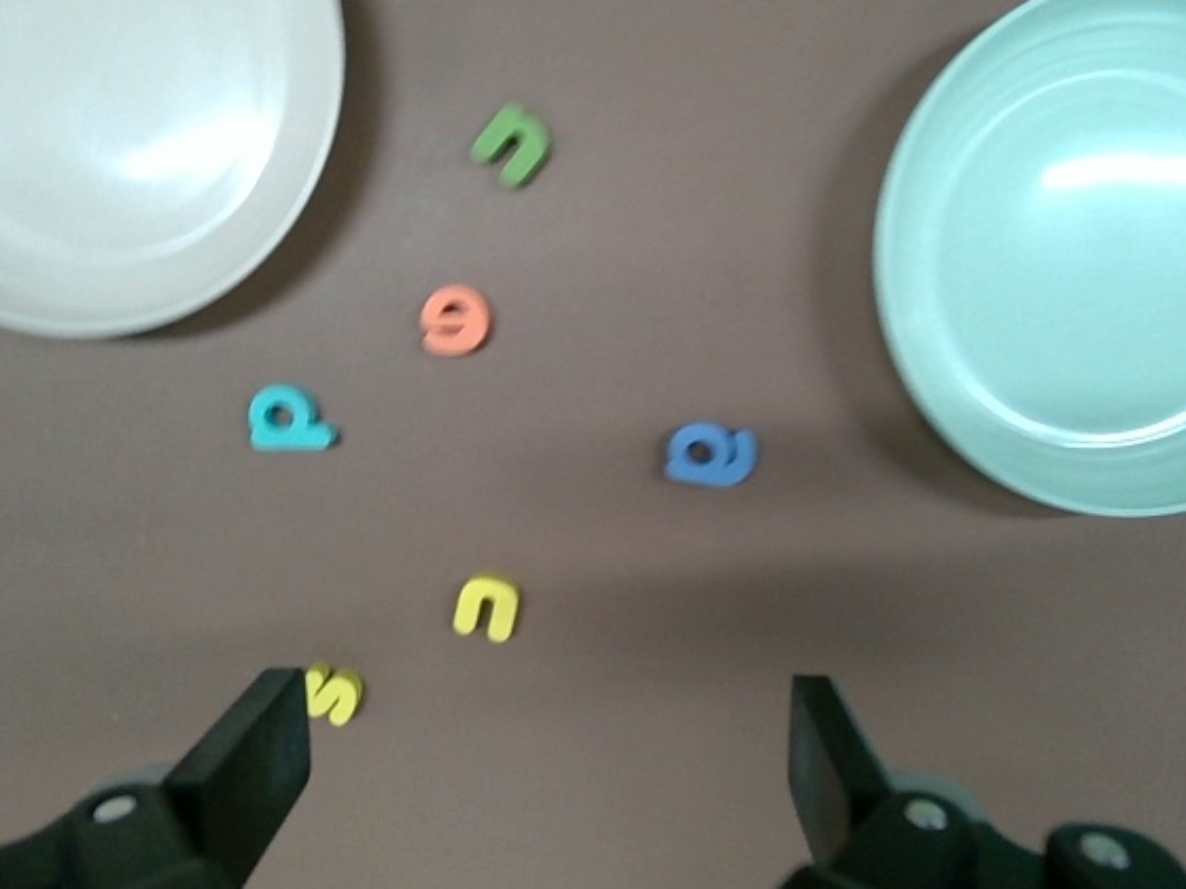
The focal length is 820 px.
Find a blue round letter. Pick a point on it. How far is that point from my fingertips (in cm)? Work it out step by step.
Where the fingertips would meet: at (556, 692), depth ≈ 16.4 cm
Blue round letter: at (711, 455), depth ≈ 32.9 cm
Ahead = object depth - fingertip depth = 32.9 - 16.4 = 16.5 cm
Right of the fingertips ≈ 5.1 cm
Down from the fingertips ≈ -3.5 cm
Straight-line distance = √(ahead² + right² + down²) = √(16.5² + 5.1² + (-3.5)²) = 17.6 cm
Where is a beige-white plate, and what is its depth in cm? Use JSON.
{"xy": [109, 96], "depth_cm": 31.3}
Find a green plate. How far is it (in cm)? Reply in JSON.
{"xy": [1080, 232], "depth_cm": 31.7}
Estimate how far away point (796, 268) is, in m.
0.32
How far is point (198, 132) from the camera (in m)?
0.32
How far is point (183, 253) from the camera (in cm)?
31.6
